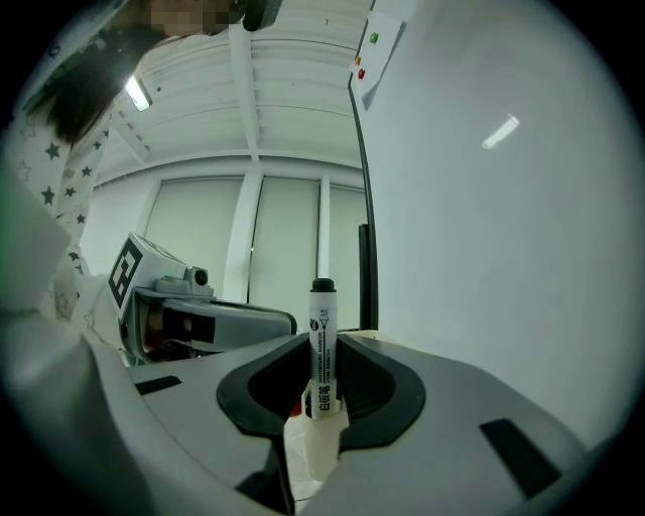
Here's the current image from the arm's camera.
1. farther from camera: the spot at (406, 366) or the spot at (283, 298)?
(A) the spot at (283, 298) (B) the spot at (406, 366)
(A) the spot at (283, 298)
2. Guess how far the spot at (215, 222) is from the lens.
(A) 2.0ft (B) 3.2ft (C) 1.3ft (D) 5.1ft
(D) 5.1ft
3. Estimate depth: the spot at (236, 234).
(A) 7.4ft (B) 3.1ft (C) 11.3ft (D) 4.8ft
(D) 4.8ft
4. Which is the far one, the spot at (336, 174) or the spot at (316, 288)?
(A) the spot at (316, 288) (B) the spot at (336, 174)
(B) the spot at (336, 174)
5. How far from the camera would you say the spot at (282, 126) is?
(A) 4.1ft (B) 2.5ft
(A) 4.1ft
6. Find the distance between the spot at (215, 222) and the spot at (283, 298).
(A) 2.6ft (B) 4.0ft
(B) 4.0ft
